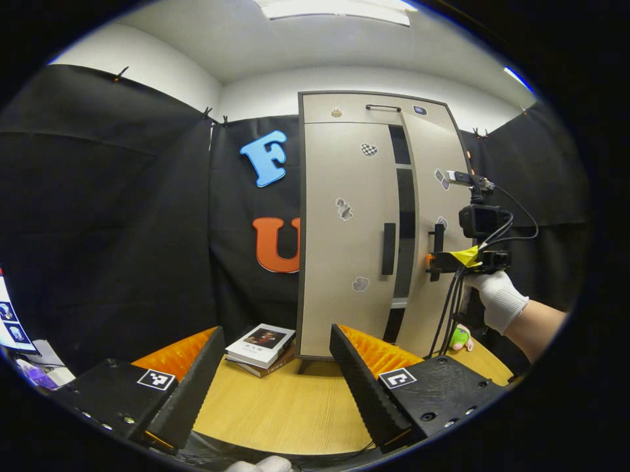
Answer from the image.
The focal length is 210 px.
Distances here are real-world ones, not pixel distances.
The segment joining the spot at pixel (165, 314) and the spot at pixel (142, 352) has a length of 9.5 in.
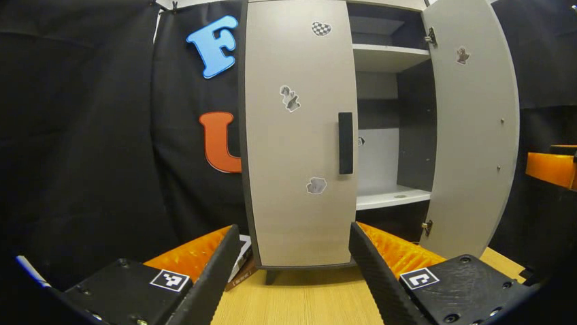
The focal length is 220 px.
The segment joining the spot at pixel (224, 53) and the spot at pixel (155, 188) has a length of 30.5 in.
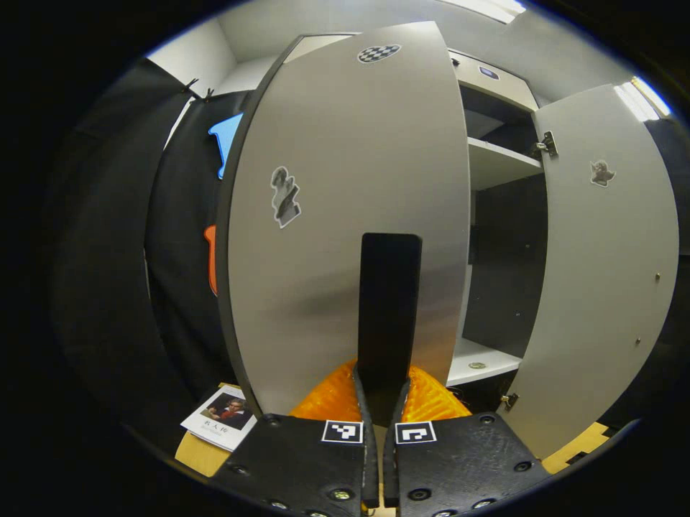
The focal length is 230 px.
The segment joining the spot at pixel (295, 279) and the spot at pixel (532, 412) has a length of 19.3 in.
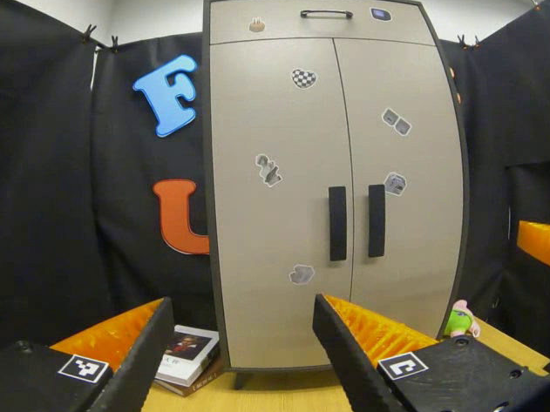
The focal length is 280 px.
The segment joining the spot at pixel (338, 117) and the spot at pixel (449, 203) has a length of 11.8 in.
